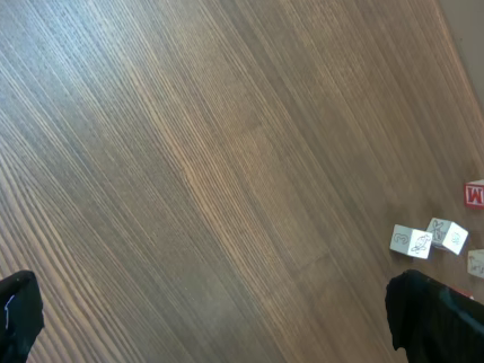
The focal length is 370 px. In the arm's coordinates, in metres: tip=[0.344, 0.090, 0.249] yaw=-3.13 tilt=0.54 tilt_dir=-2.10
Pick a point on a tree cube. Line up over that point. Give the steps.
Tree cube: at (412, 240)
Where the gripper would land: (137, 194)
Gap right in the picture ≈ 0.299 m
Gap up in the picture ≈ -0.053 m
Picture right, in the arm's axes = (cos(yaw), sin(yaw)) = (cos(-3.13), sin(-3.13)) = (-1.000, -0.012)
Picture up, in the arm's axes = (-sin(yaw), cos(yaw)) = (0.012, -1.000)
Move = gap right × picture right + gap up × picture up = 0.299 × (-1.000, -0.012) + (-0.053) × (0.012, -1.000) = (-0.300, 0.049) m
Target = tip + move = (0.344, 0.090) + (-0.300, 0.049) = (0.044, 0.139) m
Distance to move = √((-0.300)² + 0.049²) = 0.304 m
Lined up to begin with (within 0.02 m)? 0.304 ≥ 0.02, so no
